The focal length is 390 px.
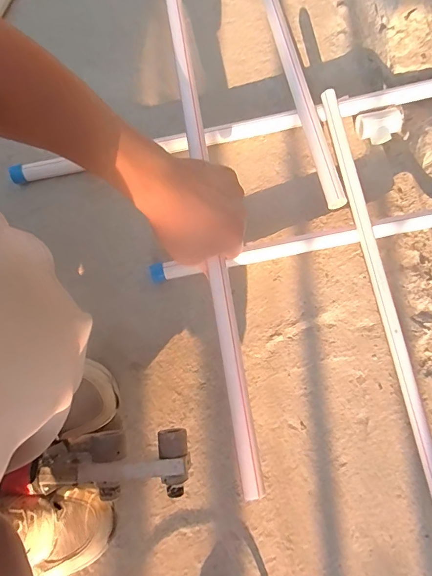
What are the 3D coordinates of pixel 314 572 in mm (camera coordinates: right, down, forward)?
(126, 363, 497)

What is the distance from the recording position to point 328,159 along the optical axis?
1.783 feet

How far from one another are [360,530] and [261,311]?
312mm

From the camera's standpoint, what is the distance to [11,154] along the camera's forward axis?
2.063 feet

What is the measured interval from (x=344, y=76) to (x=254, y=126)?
0.19m

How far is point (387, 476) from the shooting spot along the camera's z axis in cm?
51.7

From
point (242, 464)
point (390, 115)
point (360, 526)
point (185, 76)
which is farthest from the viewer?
point (390, 115)

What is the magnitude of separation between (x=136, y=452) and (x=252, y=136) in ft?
1.64

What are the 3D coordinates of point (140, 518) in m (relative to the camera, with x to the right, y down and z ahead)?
(-0.100, 0.302, 0.511)

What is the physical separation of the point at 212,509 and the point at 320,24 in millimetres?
792

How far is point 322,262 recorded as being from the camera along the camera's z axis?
0.58 meters

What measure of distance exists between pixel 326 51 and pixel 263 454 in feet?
2.14

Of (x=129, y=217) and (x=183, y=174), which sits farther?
(x=129, y=217)

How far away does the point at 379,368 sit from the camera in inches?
21.60

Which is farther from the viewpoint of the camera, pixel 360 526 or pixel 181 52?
pixel 360 526

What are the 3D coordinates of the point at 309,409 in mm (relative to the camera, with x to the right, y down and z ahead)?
(130, 168, 541)

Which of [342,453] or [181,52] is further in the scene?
[342,453]

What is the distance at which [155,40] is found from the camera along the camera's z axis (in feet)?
2.15

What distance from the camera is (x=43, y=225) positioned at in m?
0.61

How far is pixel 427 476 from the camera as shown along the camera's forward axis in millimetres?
507

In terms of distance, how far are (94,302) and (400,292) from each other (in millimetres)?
449

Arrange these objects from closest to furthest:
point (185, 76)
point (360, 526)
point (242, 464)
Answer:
point (242, 464)
point (185, 76)
point (360, 526)

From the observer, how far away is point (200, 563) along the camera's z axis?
497 mm
